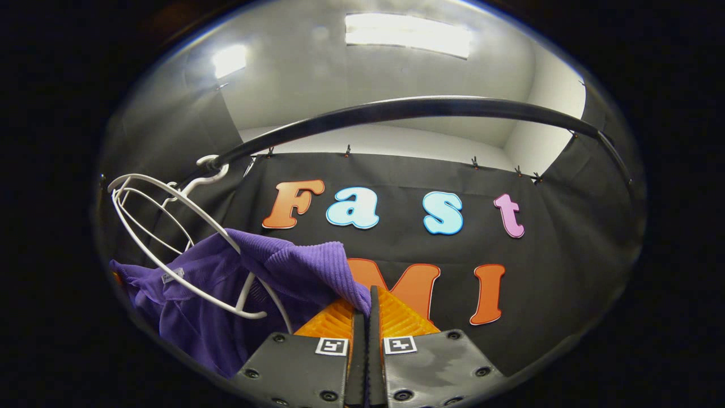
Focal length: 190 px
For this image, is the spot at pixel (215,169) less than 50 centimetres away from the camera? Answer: yes
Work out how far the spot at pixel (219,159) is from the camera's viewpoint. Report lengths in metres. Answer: 0.196 metres
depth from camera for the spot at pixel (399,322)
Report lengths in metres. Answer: 0.083 metres
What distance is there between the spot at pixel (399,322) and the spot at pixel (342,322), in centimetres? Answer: 3.2 centimetres
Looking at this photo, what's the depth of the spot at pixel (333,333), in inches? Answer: 2.9 inches
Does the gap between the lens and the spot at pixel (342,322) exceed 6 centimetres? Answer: yes
